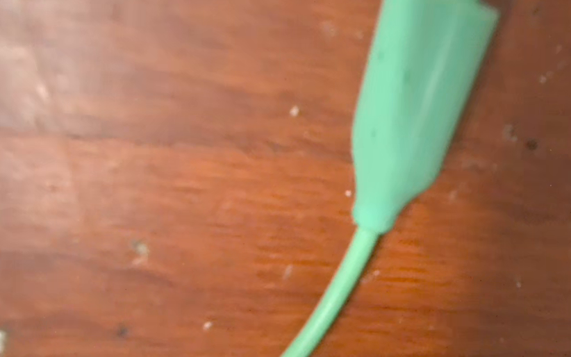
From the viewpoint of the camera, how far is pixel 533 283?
7.2 cm

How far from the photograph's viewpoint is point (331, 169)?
0.07 metres

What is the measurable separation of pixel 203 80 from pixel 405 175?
2.8cm

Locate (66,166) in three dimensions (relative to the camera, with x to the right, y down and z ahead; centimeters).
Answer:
(-2.7, -0.1, 7.2)

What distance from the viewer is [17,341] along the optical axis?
0.08 m

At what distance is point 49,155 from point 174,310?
0.084 ft

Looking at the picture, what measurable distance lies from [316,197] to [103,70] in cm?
3.0

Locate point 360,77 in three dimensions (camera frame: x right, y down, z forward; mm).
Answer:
(11, -13, 65)

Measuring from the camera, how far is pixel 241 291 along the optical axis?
0.08m

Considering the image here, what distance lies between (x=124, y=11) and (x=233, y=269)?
3.4 cm

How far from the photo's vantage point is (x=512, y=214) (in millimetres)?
69

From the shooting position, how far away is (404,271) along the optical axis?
0.238 ft

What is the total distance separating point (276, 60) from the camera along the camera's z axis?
0.216ft

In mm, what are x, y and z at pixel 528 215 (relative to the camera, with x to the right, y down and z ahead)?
(39, 5, 69)

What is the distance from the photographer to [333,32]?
0.06m

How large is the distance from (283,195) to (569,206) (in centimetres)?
4.6

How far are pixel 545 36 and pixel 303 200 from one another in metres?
0.04

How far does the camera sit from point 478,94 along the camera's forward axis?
64mm
